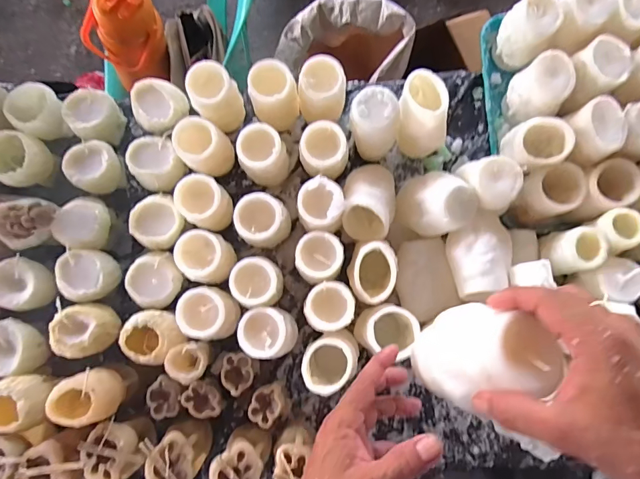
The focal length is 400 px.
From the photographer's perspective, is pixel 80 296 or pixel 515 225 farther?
pixel 515 225

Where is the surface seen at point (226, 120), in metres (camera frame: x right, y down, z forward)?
(-0.131, -0.166, 0.561)

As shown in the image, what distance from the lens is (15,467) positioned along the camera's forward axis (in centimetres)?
48.0

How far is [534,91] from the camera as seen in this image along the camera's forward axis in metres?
0.54

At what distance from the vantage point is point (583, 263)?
0.49m

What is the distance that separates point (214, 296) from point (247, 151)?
0.617 ft

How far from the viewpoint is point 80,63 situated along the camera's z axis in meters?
1.46

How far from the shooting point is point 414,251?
1.818 ft

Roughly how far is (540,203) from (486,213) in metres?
0.08

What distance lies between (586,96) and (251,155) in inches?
17.86

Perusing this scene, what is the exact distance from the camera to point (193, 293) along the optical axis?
1.605 ft

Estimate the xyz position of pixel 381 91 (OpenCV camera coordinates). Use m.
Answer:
(0.080, -0.192, 0.518)

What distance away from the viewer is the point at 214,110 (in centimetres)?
53.3

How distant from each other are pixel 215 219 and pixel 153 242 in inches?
3.48

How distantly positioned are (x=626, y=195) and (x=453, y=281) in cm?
25.0

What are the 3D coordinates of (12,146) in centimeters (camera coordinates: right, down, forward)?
(-44.3, -13.4, 57.8)

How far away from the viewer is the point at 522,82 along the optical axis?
21.79 inches

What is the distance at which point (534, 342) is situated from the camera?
0.28 meters

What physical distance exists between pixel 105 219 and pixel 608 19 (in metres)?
0.73

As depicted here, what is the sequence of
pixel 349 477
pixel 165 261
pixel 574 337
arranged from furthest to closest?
pixel 165 261 → pixel 349 477 → pixel 574 337

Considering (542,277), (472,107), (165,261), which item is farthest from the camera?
(472,107)

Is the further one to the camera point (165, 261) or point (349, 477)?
point (165, 261)

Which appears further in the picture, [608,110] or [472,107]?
[472,107]
